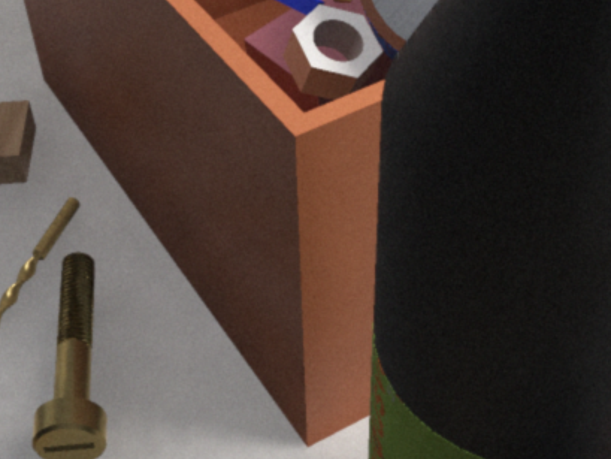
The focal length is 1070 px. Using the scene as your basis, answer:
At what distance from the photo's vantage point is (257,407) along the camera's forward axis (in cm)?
46.0

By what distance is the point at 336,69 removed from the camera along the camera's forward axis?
0.420 m

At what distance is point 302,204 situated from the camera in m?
0.345

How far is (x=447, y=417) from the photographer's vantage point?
25.9cm

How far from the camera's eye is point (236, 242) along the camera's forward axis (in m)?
0.419

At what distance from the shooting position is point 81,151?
0.581 m

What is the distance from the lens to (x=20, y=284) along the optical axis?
50.6 centimetres
